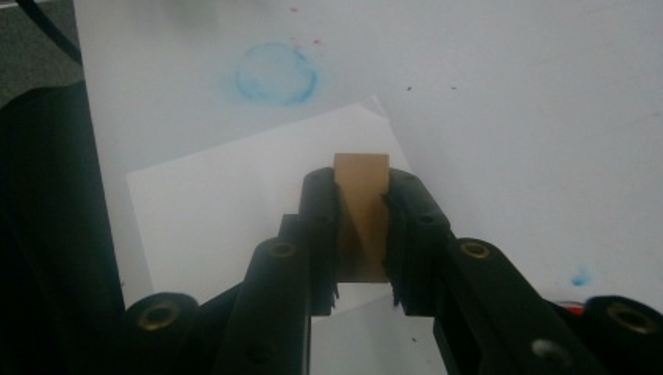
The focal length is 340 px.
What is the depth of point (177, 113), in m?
0.191
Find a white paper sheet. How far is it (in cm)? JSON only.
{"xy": [215, 197], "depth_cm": 17.8}
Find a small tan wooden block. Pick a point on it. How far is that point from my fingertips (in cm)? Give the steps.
Where the fingertips would meet: at (357, 207), depth ≈ 11.2 cm
Small tan wooden block: at (360, 167), depth ≈ 9.5 cm
Forward = object depth − fingertip depth = 9.5 − 11.2 = -1.7 cm
Right of the fingertips ≈ -0.1 cm
Down from the fingertips ≈ -1.2 cm
Distance = √(forward² + right² + down²) = √((-1.7)² + (-0.1)² + (-1.2)²) = 2.1 cm
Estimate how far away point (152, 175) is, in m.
0.178
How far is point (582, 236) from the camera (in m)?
0.194
